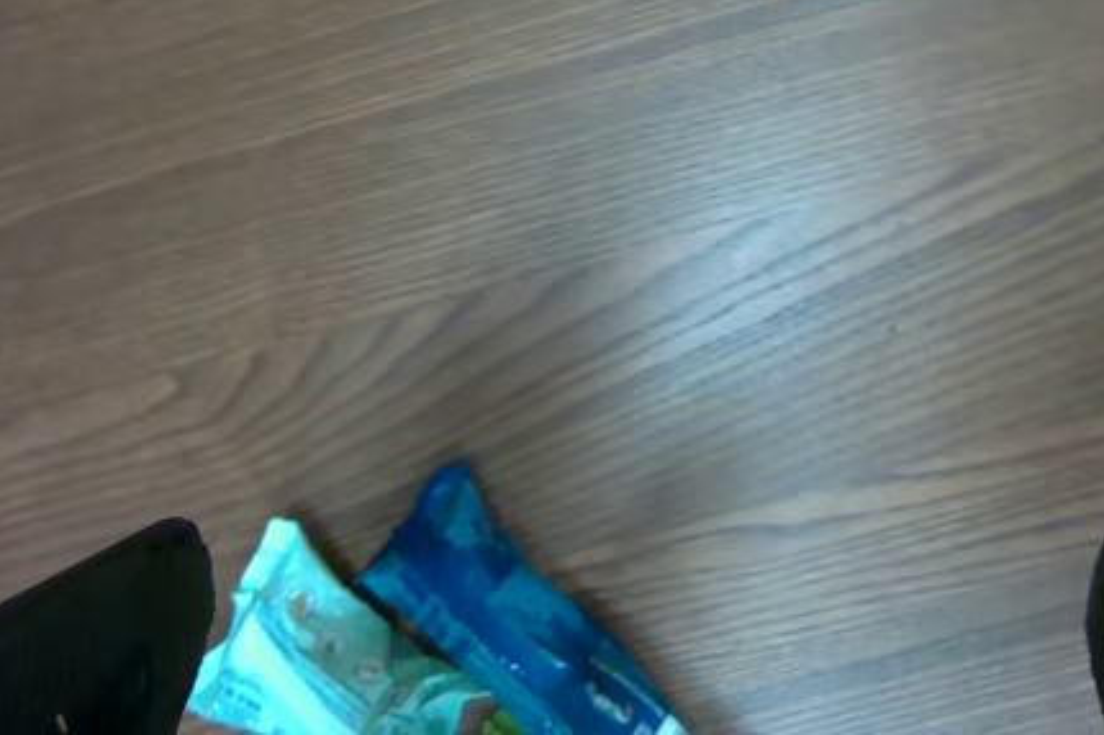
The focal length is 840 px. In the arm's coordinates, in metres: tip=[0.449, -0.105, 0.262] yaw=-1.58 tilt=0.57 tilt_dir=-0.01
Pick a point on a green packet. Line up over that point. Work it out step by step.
Green packet: at (311, 672)
Where the gripper would land: (633, 425)
Offset right in the image ≈ -0.117 m
Offset up in the image ≈ -0.089 m
Image right, in the arm's axes = (cos(yaw), sin(yaw)) = (cos(-1.58), sin(-1.58)) = (-0.009, -1.000)
Image up, in the arm's axes = (-sin(yaw), cos(yaw)) = (1.000, -0.009)
Move = offset right × image right + offset up × image up = -0.117 × (-0.009, -1.000) + (-0.089) × (1.000, -0.009) = (-0.088, 0.118) m
Goal = tip + move = (0.449, -0.105) + (-0.088, 0.118) = (0.361, 0.013) m
Distance to move = √((-0.088)² + 0.118²) = 0.147 m
Lined up before moving (within 0.02 m)? 0.147 ≥ 0.02, so no
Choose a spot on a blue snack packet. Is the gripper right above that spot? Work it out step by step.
Blue snack packet: at (448, 571)
Where the gripper would land: (633, 425)
Offset right in the image ≈ -0.070 m
Offset up in the image ≈ -0.054 m
Image right, in the arm's axes = (cos(yaw), sin(yaw)) = (cos(-1.58), sin(-1.58)) = (-0.009, -1.000)
Image up, in the arm's axes = (-sin(yaw), cos(yaw)) = (1.000, -0.009)
Move = offset right × image right + offset up × image up = -0.070 × (-0.009, -1.000) + (-0.054) × (1.000, -0.009) = (-0.053, 0.070) m
Goal = tip + move = (0.449, -0.105) + (-0.053, 0.070) = (0.396, -0.035) m
Distance to move = √((-0.053)² + 0.070²) = 0.088 m
Lined up (within 0.02 m)? 0.088 ≥ 0.02, so no
